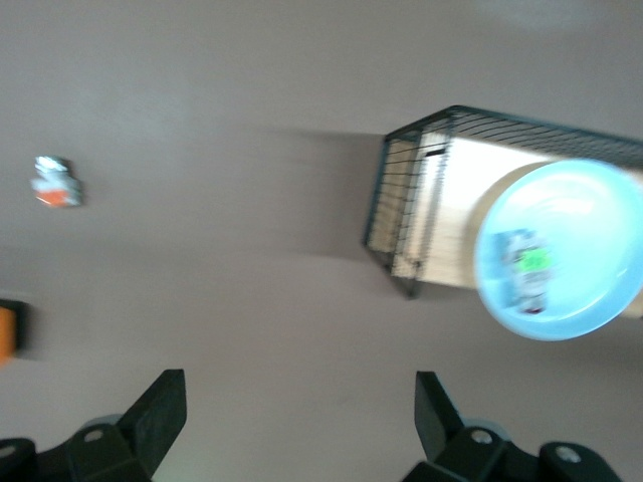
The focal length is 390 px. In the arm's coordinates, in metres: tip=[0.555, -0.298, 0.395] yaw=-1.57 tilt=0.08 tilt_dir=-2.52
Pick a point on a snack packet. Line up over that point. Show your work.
Snack packet: at (529, 268)
Spot straight below the gripper: (304, 246)
Gap right in the image: about 0.222 m
Gap up in the image: about 0.000 m
Image right, in the arm's axes = (cos(yaw), sin(yaw)) = (cos(-1.57), sin(-1.57)) = (0.001, -1.000)
Image up, in the arm's axes = (-sin(yaw), cos(yaw)) = (1.000, 0.001)
Move = gap right * image right + gap up * image up = 0.222 * (0.001, -1.000) + 0.000 * (1.000, 0.001) = (0.000, -0.222) m
New position = tip + move = (0.555, -0.298) + (0.000, -0.222) = (0.555, -0.520) m
Distance to move = sqrt(0.000^2 + (-0.222)^2) = 0.222 m
Already lined up (within 0.02 m)? 0.222 >= 0.02, so no
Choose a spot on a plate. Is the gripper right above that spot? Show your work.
Plate: at (588, 300)
Spot straight below the gripper: (304, 246)
Gap right in the image: about 0.306 m
Gap up in the image: about -0.044 m
Image right, in the arm's axes = (cos(yaw), sin(yaw)) = (cos(-1.57), sin(-1.57)) = (0.001, -1.000)
Image up, in the arm's axes = (-sin(yaw), cos(yaw)) = (1.000, 0.001)
Move = gap right * image right + gap up * image up = 0.306 * (0.001, -1.000) + (-0.044) * (1.000, 0.001) = (-0.044, -0.306) m
New position = tip + move = (0.555, -0.298) + (-0.044, -0.306) = (0.511, -0.604) m
Distance to move = sqrt((-0.044)^2 + (-0.306)^2) = 0.309 m
Lined up (within 0.02 m)? 0.309 >= 0.02, so no
